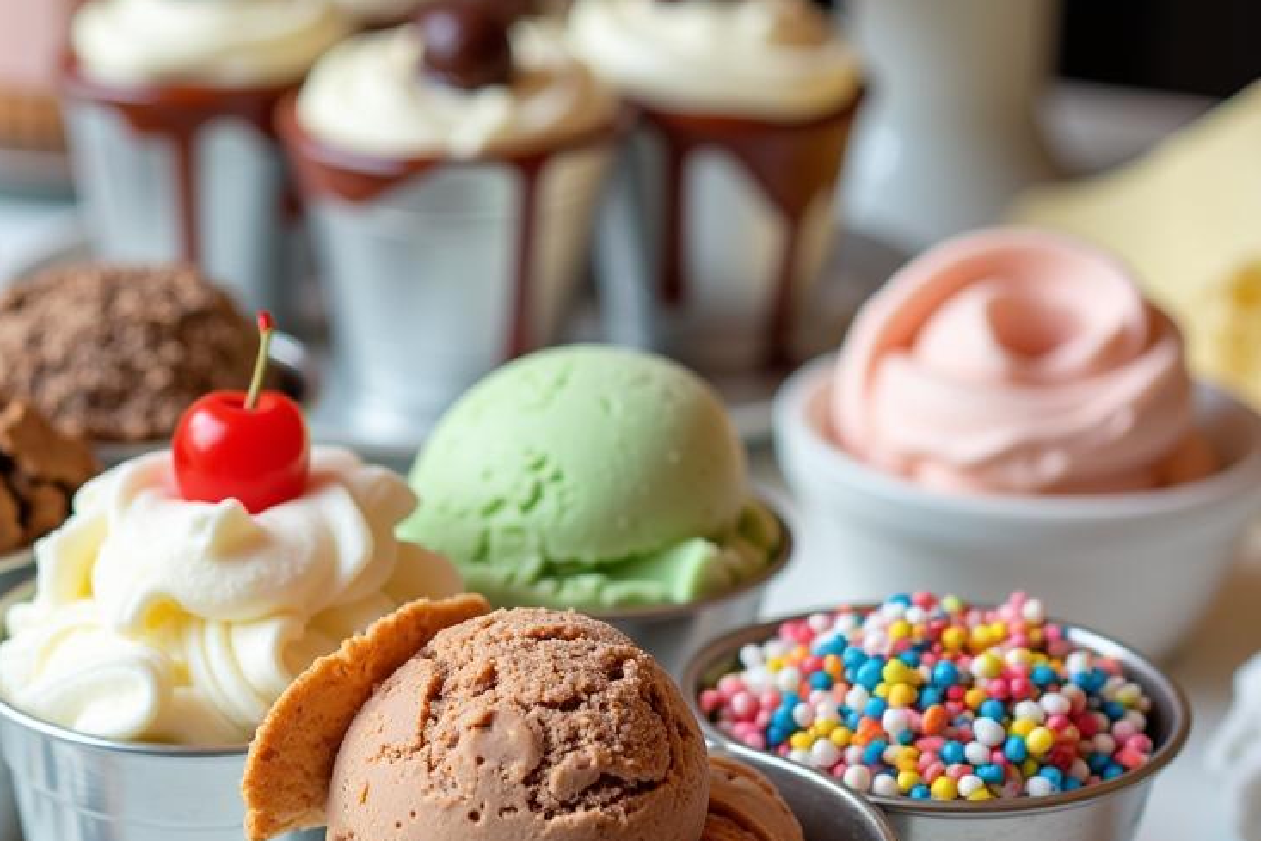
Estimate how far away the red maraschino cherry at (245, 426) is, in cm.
52.5
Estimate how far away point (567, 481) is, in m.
0.58
